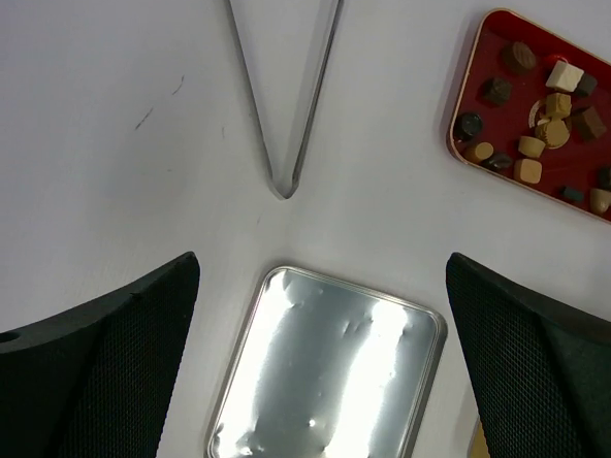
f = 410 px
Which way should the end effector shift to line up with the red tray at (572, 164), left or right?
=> Right
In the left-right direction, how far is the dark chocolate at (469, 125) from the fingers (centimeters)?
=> 14.0 centimeters to the right
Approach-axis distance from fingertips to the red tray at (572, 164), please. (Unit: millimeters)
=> 243 millimeters
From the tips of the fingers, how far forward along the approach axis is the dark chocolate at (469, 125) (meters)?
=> 0.239 meters
